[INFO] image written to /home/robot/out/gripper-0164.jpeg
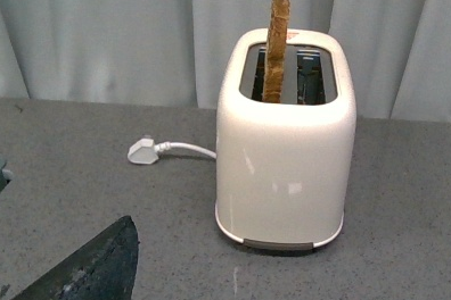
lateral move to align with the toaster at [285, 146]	0.7 centimetres to the left
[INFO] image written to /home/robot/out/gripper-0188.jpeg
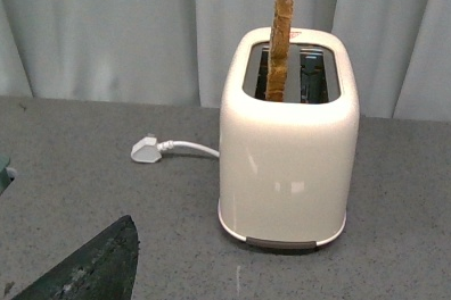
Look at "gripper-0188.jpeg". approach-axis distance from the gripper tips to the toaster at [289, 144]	26.0 centimetres
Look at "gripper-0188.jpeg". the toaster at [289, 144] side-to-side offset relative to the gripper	0.3 centimetres to the left
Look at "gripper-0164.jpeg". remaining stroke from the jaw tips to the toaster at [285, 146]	25.8 centimetres
